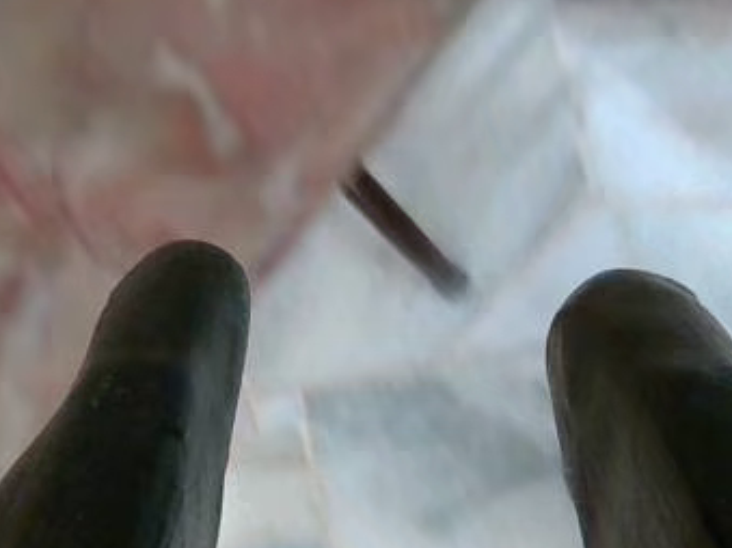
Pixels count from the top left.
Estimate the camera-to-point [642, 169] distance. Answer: 26.0 inches
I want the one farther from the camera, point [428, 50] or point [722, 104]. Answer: point [722, 104]
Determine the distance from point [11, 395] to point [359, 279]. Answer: 15.6 inches
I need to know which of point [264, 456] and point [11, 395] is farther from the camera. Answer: point [264, 456]
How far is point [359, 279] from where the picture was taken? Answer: 27.8 inches
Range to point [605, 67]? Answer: 26.3 inches
